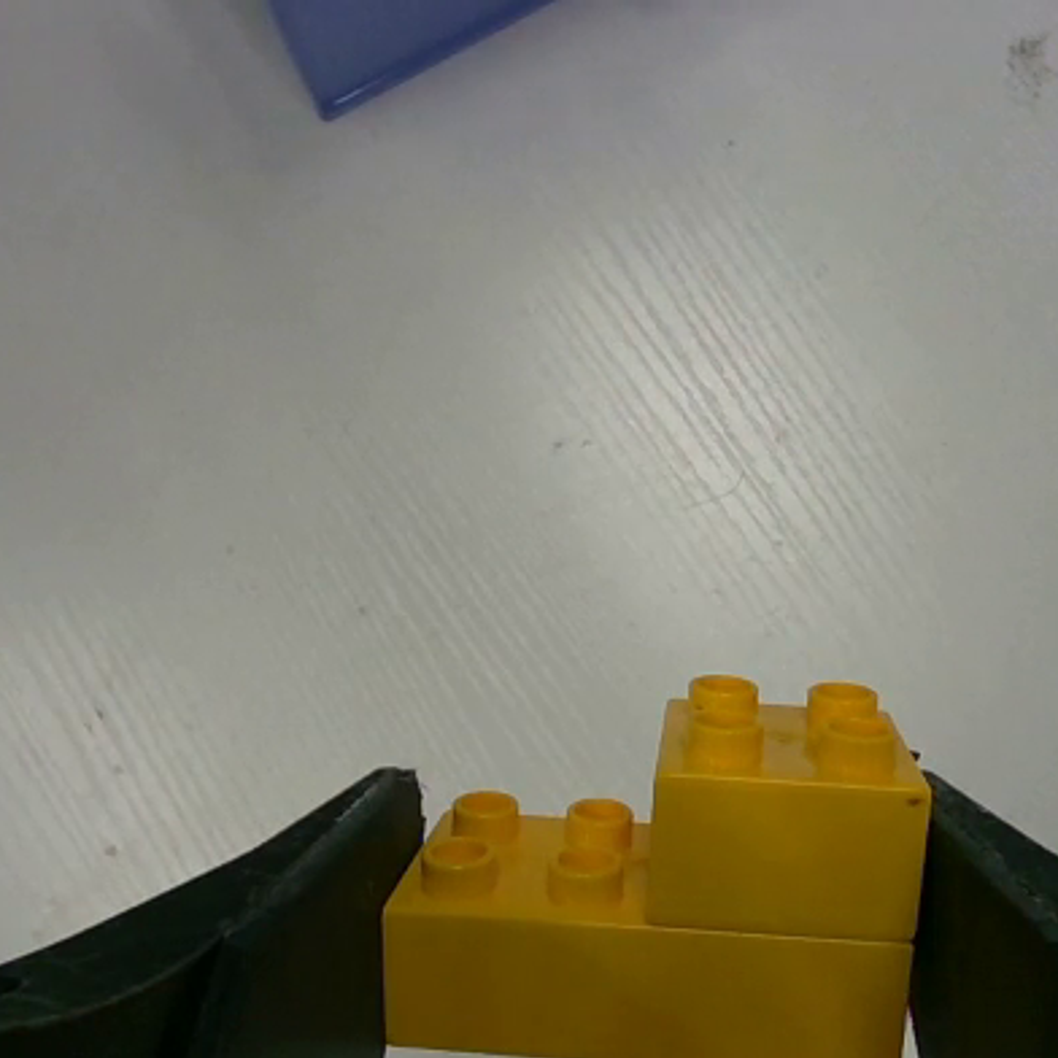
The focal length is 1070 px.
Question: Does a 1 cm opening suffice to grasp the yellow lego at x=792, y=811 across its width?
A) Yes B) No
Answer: B)

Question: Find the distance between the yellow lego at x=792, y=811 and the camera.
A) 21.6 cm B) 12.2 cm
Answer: B)

